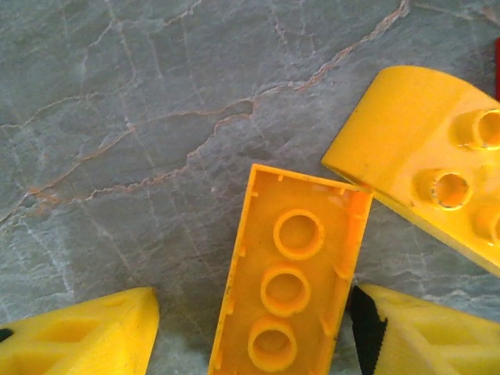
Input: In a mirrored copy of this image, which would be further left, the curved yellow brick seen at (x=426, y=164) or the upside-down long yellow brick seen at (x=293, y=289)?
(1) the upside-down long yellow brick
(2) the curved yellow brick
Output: 2
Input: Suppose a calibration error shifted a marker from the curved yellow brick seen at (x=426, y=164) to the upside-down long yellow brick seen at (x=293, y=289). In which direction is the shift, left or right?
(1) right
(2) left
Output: 2
